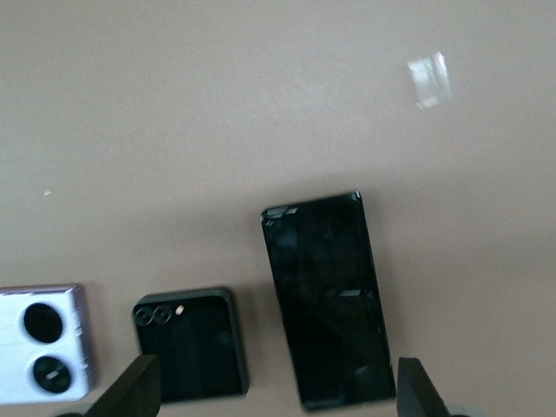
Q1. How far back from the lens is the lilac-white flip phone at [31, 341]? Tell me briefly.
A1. Maybe 11.5 inches.

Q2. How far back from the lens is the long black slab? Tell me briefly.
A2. Maybe 11.0 inches.

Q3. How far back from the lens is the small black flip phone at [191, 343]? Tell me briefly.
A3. Maybe 11.4 inches.

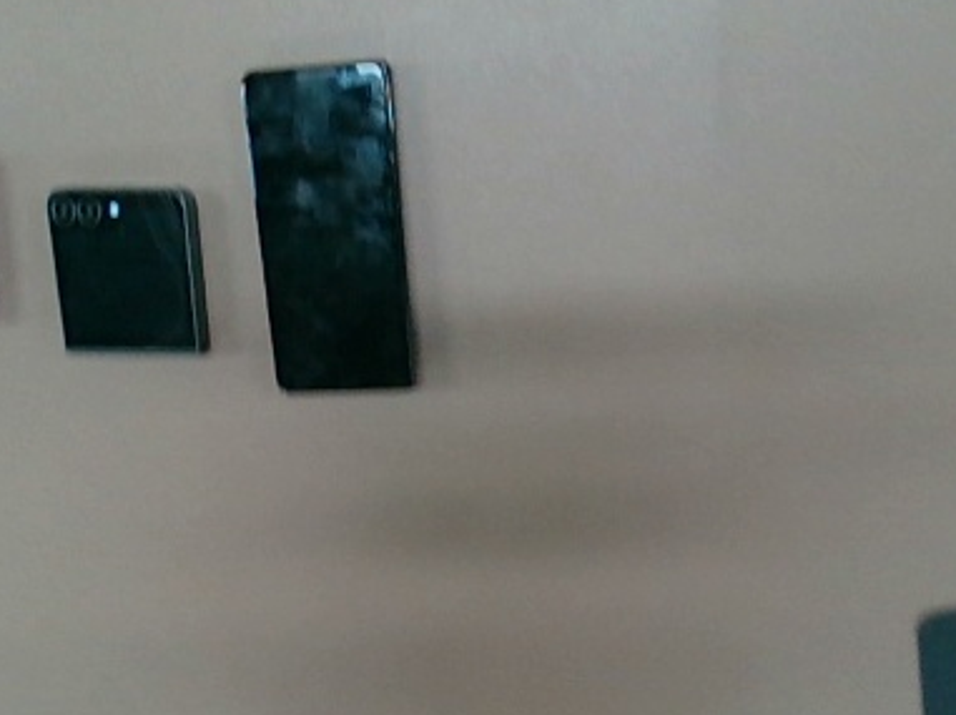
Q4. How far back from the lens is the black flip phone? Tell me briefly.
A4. Maybe 19.1 inches.

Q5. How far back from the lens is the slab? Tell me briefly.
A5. Maybe 18.6 inches.

